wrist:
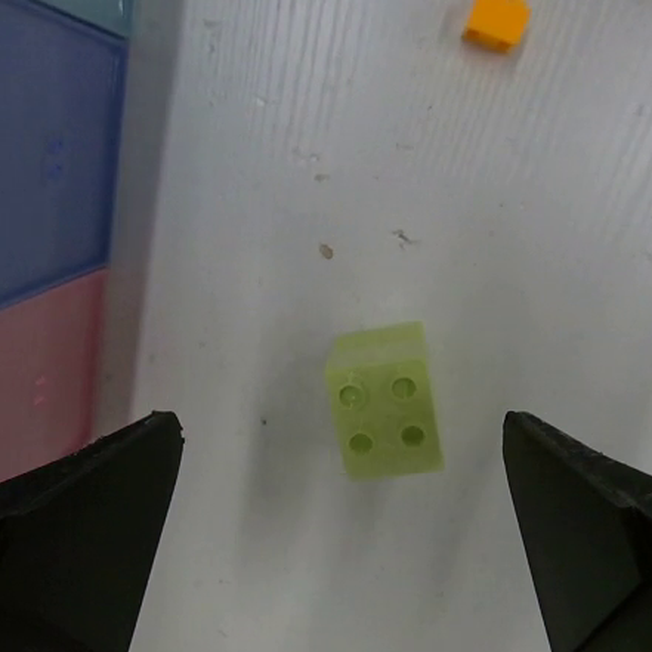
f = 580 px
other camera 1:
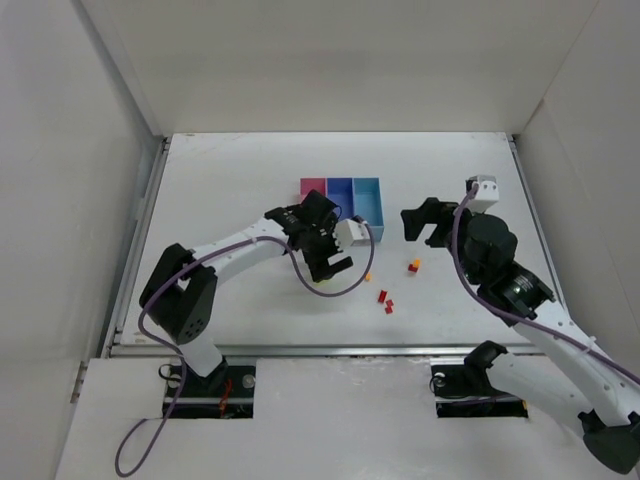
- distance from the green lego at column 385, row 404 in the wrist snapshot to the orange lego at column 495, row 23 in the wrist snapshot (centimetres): 11
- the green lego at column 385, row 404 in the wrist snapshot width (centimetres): 3
